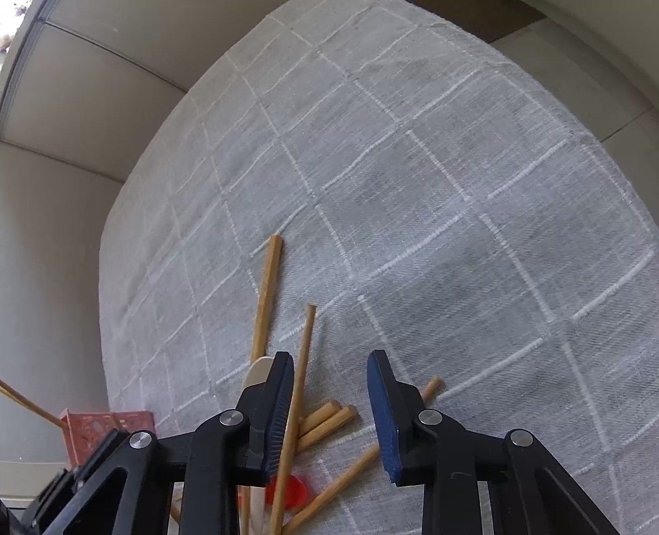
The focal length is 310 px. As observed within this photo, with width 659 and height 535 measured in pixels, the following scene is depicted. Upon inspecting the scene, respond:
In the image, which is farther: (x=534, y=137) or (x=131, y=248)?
(x=131, y=248)

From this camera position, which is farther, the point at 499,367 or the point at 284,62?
the point at 284,62

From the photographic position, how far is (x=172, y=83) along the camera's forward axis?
0.599 metres

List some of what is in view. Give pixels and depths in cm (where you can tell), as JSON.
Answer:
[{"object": "holder", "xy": [107, 428]}, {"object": "cloth", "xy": [412, 165], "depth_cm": 14.8}]

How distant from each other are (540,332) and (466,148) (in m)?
0.093

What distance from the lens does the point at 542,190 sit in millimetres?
109

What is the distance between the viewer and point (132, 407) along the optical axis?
0.944 feet

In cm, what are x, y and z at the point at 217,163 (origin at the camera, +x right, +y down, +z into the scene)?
(-10.2, -10.4, 25.2)

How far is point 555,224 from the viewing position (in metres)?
0.104

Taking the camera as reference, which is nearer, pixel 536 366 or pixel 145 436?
pixel 145 436

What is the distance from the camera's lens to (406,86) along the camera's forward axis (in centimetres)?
15.5

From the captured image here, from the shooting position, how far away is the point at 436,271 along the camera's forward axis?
0.133 metres

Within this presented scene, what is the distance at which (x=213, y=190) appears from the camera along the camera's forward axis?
0.246m

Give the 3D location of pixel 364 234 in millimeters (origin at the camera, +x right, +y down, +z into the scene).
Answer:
(18, -23, 158)

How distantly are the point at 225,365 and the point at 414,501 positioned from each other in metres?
0.150

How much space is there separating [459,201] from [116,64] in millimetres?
828

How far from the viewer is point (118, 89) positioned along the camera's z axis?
20.93 inches

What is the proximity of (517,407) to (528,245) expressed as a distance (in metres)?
0.069
